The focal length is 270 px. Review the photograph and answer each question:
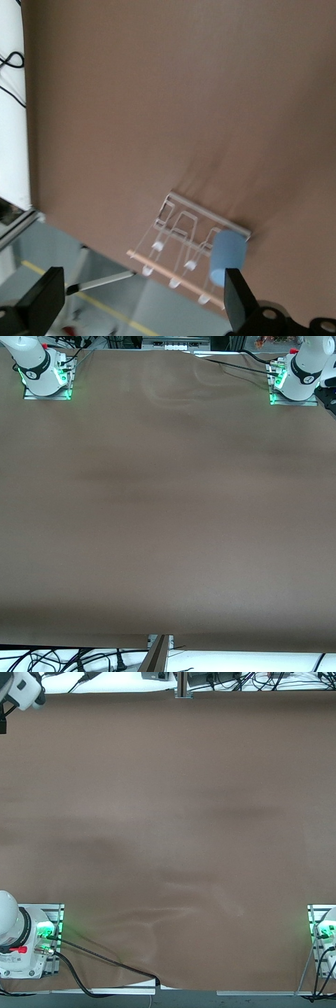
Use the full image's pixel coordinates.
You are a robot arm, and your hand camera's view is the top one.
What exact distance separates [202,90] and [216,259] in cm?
36.2

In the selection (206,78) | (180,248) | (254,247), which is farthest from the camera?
(180,248)

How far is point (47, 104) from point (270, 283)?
2.497 feet

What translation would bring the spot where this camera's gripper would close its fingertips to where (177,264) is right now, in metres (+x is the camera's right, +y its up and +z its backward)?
(0.041, -0.224, -0.643)

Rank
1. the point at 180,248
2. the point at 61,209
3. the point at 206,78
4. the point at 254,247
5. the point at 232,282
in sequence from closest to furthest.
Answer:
the point at 232,282 < the point at 206,78 < the point at 254,247 < the point at 180,248 < the point at 61,209

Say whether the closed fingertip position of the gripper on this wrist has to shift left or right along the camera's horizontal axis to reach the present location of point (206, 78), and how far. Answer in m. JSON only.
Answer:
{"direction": "right", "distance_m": 0.087}

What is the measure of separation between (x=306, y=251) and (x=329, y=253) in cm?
4.5

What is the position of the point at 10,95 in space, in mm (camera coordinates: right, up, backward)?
(-433, 199, -733)

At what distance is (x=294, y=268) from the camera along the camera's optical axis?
672 millimetres

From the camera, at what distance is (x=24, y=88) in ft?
2.300

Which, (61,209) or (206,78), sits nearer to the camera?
(206,78)

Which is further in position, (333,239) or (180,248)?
(180,248)

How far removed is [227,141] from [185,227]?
0.934 ft

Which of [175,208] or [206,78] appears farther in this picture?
[175,208]

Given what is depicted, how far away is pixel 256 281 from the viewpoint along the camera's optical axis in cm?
74.3

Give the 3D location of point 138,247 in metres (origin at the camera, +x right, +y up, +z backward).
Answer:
(-0.095, -0.254, -0.855)

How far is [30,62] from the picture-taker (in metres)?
0.655

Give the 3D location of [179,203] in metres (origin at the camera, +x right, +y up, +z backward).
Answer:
(0.030, -0.092, -0.704)

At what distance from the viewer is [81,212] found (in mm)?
876

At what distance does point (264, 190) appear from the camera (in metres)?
0.598

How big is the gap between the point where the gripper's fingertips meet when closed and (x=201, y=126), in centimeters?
45.0

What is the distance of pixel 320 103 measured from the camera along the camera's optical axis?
0.476 metres

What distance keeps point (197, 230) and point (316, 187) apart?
0.310 meters

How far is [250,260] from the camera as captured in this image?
71.3cm

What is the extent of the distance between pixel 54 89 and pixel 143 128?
9.85 inches

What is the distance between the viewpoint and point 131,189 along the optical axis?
74.5 centimetres

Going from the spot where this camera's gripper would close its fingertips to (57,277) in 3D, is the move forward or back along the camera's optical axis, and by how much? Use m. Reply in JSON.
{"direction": "back", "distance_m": 0.025}
